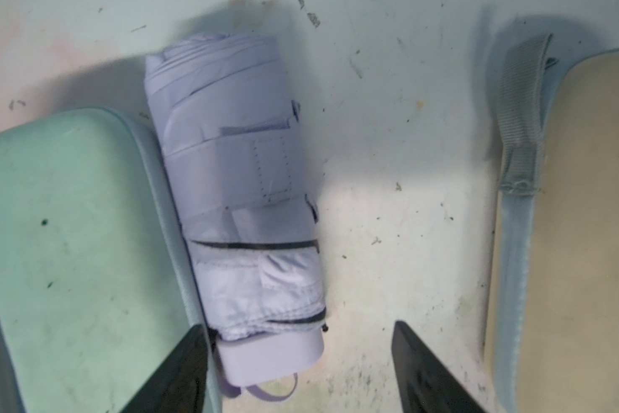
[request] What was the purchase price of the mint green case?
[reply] The price of the mint green case cannot be determined from the photo.
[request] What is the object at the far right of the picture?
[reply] It appears to be a tan case with a blue-grey edge and a pull tab at its top.
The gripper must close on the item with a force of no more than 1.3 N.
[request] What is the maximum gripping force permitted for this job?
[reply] 1.3 N
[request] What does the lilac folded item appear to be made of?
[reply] It appears to be made chiefly of thin woven fabric.
[request] Which direction along each gripper axis, and how far, to get the fingertips on the closed mint oblong sleeve located at <68, 217>? Round it.
[reply] left: 10 cm, up: 2 cm, forward: 4 cm
